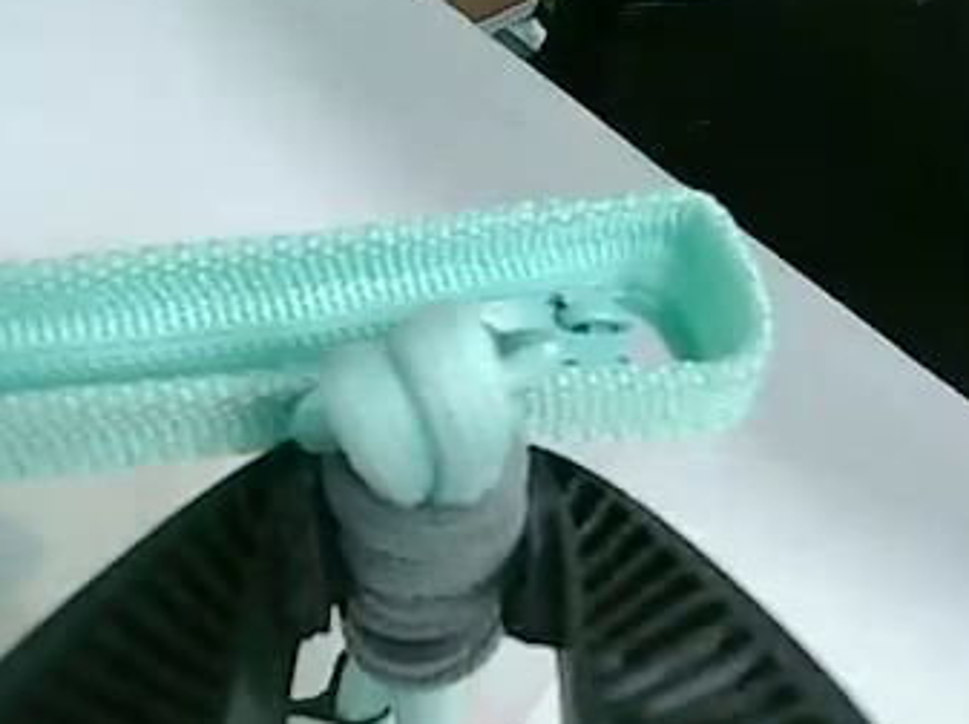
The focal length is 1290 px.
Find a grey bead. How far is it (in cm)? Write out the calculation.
Pixel: (415, 599)
Edges: (346, 574), (509, 563)
Size in pixels = sqrt((509 - 346)^2 + (574 - 563)^2) = 163 px
True size: about 1.5 cm
Depth = focal length * true size / size in pixels = 1290 * 1.5 / 163 = 11.9 cm
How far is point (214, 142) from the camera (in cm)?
44.3
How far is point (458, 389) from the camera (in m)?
0.120
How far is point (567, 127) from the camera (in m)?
0.502
